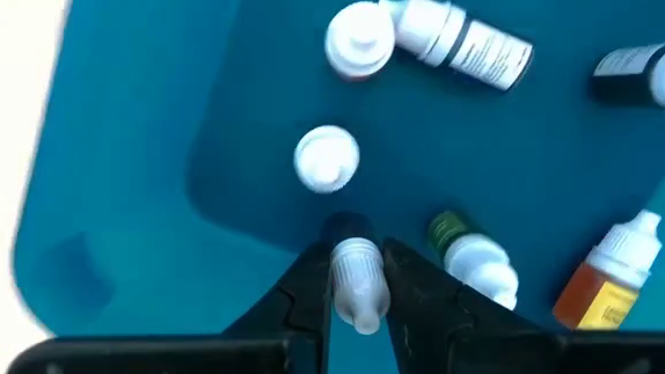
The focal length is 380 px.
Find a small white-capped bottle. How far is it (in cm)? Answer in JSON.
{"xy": [362, 37], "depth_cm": 9.7}
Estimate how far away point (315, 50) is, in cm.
12.6
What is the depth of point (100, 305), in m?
0.087
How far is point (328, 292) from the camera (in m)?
0.076
